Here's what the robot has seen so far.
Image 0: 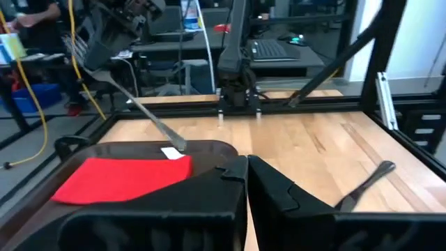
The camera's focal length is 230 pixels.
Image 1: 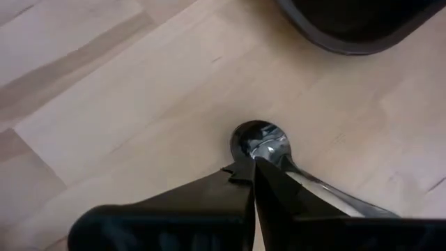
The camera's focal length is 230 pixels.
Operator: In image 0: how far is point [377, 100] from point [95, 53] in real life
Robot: 684 millimetres
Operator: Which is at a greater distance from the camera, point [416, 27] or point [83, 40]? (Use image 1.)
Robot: point [416, 27]
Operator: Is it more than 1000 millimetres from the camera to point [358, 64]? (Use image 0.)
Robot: yes
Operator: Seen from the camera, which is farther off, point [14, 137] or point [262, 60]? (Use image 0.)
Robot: point [14, 137]
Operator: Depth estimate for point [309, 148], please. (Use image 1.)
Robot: 174 millimetres
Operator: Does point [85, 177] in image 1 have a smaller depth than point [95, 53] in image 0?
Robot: yes
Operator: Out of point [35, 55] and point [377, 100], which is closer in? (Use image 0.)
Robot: point [377, 100]
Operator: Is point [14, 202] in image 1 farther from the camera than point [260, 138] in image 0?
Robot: no
